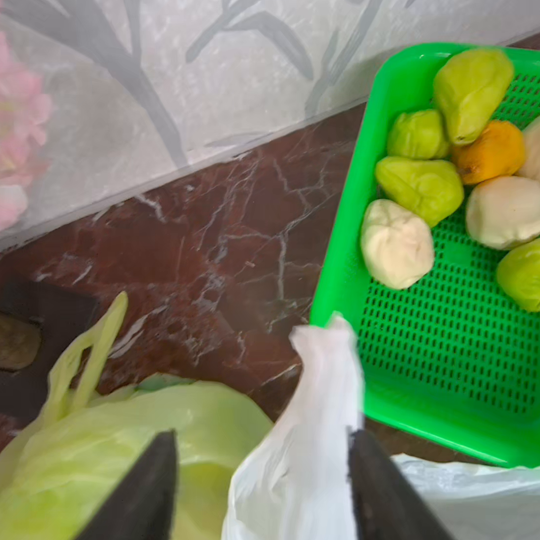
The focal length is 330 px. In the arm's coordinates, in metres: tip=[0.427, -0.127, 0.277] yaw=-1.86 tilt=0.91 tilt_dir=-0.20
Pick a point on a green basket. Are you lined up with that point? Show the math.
Green basket: at (458, 377)
Where the gripper would land if it went straight down: (292, 431)
Error right in the picture ≈ 0.169 m
Error up in the picture ≈ 0.046 m
Picture right, in the arm's axes = (cos(yaw), sin(yaw)) = (cos(-1.86), sin(-1.86)) = (-0.285, -0.958)
Picture up, in the arm's axes = (-sin(yaw), cos(yaw)) = (0.958, -0.285)
Move = error right × picture right + error up × picture up = 0.169 × (-0.285, -0.958) + 0.046 × (0.958, -0.285) = (-0.004, -0.175) m
New position = tip + move = (0.427, -0.127) + (-0.004, -0.175) = (0.423, -0.302) m
Distance to move = √((-0.004)² + (-0.175)²) = 0.175 m
Lined up (within 0.02 m)? 0.175 ≥ 0.02, so no
